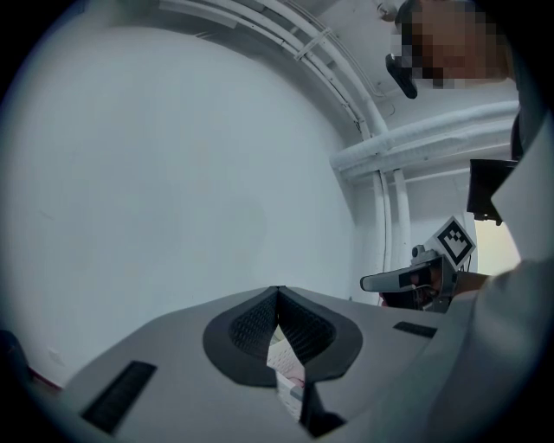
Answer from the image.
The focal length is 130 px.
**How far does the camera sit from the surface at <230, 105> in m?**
0.532 metres.

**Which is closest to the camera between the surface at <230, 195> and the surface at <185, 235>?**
The surface at <185, 235>.

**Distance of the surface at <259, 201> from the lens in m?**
0.611 metres.

